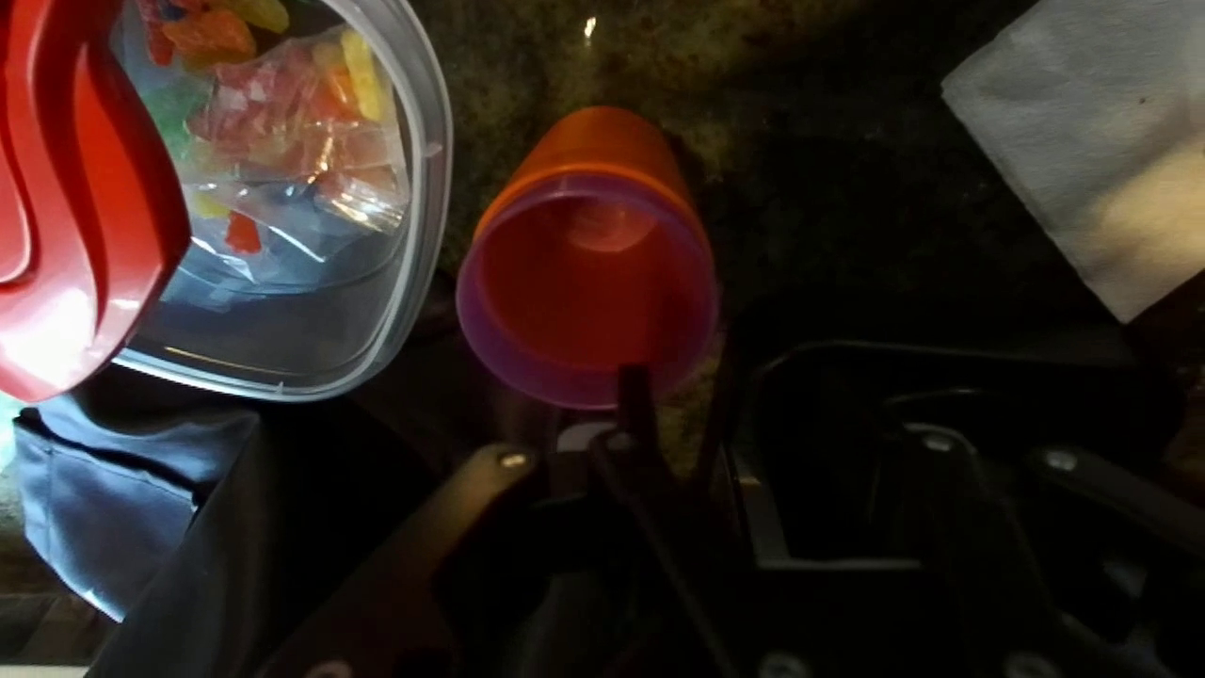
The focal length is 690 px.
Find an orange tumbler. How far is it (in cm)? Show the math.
Position in the image: (603, 142)
Opposite edges: (459, 315), (700, 219)
Span in pixels = √((700 - 459)² + (315 - 219)²) = 259 px
True span ≈ 7.9 cm
Depth = focal length · true span / span in pixels = 690 · 7.9 / 259 = 21.0 cm
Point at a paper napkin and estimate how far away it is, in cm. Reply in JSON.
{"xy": [1063, 113], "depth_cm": 26.1}
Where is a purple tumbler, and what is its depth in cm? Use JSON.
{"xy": [588, 292], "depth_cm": 26.3}
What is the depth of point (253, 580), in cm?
27.8
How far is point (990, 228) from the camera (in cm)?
29.3
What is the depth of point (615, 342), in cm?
24.6
